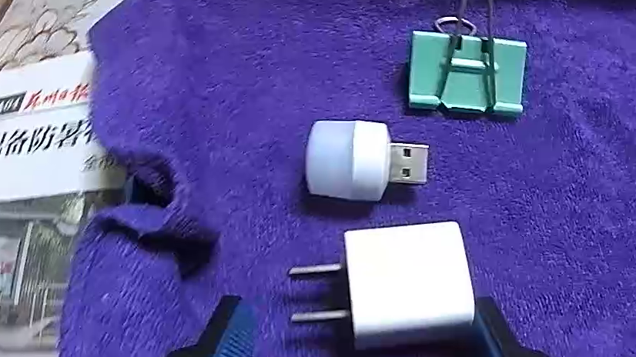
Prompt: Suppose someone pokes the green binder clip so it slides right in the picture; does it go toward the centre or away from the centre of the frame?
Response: away from the centre

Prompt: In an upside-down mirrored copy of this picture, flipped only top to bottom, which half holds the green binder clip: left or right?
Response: right

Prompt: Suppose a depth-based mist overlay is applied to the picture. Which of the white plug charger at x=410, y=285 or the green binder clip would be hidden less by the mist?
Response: the white plug charger

